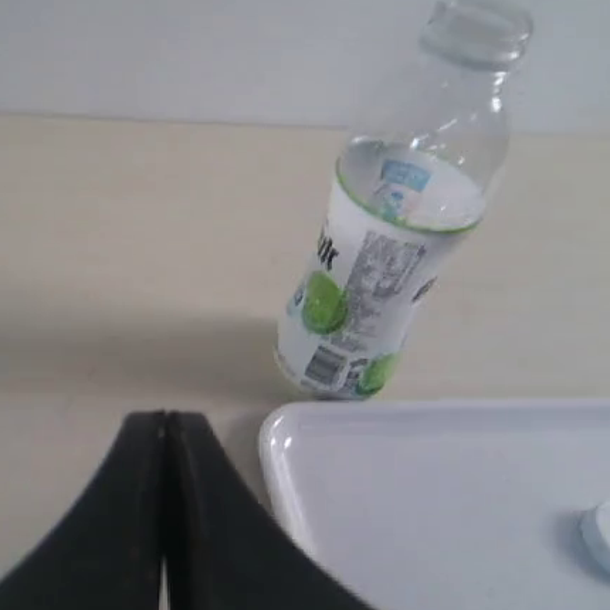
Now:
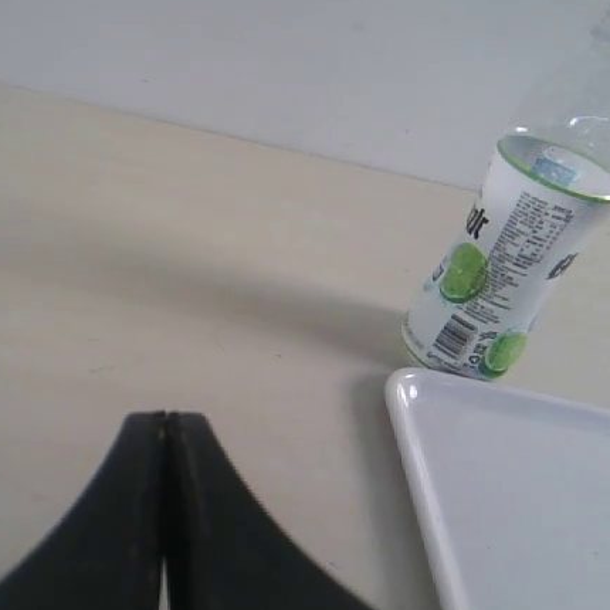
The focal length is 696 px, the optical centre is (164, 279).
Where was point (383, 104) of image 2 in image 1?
[236, 53]
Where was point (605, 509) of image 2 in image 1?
[491, 534]
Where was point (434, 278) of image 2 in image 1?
[296, 301]
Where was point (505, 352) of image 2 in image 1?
[379, 373]
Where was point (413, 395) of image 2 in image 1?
[285, 443]
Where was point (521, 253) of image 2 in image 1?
[378, 285]
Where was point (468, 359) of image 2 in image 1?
[343, 384]
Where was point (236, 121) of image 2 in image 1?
[77, 97]
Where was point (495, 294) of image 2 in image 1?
[359, 324]
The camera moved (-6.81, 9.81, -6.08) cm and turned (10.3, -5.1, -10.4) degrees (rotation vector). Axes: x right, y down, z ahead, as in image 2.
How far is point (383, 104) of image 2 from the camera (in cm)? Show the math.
Same point in image 1: (236, 53)
Lens distortion: small
Without the rotation = (236, 53) rotated by (-10.3, 5.1, 10.4) degrees = (323, 204)
Disparity in y = 204 − 104 = 100 px
Pixels from centre = 204 − 279 = -75 px
Depth = (focal length × move down − pixels from centre × move ahead) ÷ disparity = (696 × 9.81 − (-75) × (-6.08)) ÷ 100 = (6827.76 − 456) ÷ 100 = 6371.76 ÷ 100 = 63.7 cm
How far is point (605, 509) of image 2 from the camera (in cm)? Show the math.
Same point in image 1: (491, 534)
Lens distortion: too large to triangulate
Depth by eye ≈ 37.2 cm
